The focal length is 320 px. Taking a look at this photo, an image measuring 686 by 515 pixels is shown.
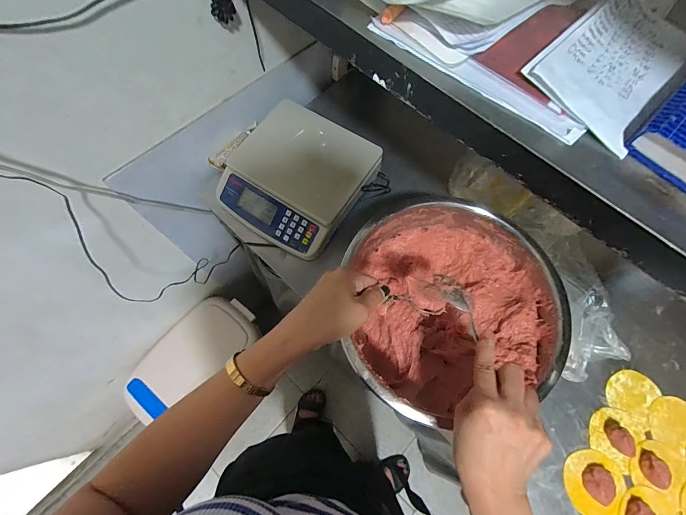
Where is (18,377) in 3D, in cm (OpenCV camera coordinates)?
(-62.1, 23.0, 60.6)

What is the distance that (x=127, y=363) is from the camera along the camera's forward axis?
83.0cm

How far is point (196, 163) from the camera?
569mm

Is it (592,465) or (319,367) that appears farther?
(319,367)

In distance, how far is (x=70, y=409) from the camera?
0.77 metres

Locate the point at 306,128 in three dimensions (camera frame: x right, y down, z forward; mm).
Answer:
(-64, -223, 546)

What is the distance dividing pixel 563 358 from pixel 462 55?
35.1 cm

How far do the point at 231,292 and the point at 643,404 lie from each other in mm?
888

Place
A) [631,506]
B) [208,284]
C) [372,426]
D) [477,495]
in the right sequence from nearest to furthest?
[477,495], [631,506], [208,284], [372,426]

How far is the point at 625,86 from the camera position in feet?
0.90

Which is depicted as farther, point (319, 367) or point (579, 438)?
point (319, 367)

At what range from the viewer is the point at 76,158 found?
0.46m

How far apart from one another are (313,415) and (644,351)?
3.263ft

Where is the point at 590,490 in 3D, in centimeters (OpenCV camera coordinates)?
(32.8, 30.9, 42.0)

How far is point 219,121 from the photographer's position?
54.6 cm

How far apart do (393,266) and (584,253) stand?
30.4 centimetres

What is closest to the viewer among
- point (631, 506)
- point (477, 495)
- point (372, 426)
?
point (477, 495)

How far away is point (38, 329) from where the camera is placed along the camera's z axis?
1.900ft

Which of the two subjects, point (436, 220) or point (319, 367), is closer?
point (436, 220)

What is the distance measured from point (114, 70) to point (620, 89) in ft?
1.79

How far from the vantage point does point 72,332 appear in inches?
25.44

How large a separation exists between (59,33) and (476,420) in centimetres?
55.9

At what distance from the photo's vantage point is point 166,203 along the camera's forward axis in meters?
0.57
